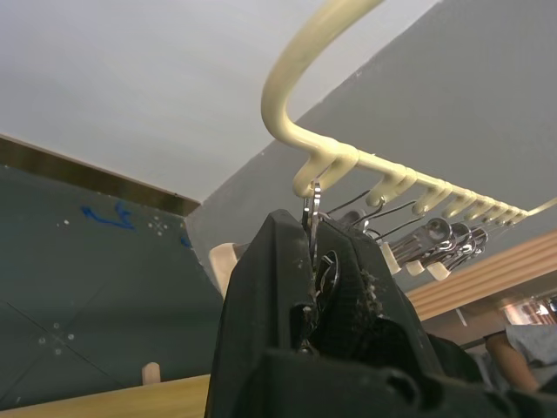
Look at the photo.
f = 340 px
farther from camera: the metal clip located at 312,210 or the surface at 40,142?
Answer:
the surface at 40,142
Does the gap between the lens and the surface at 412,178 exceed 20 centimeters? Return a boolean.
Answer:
false
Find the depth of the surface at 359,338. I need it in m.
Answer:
0.062 meters
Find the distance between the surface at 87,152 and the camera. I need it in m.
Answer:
0.845 meters
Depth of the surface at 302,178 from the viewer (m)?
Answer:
0.103 meters
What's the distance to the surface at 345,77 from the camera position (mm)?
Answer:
978 millimeters
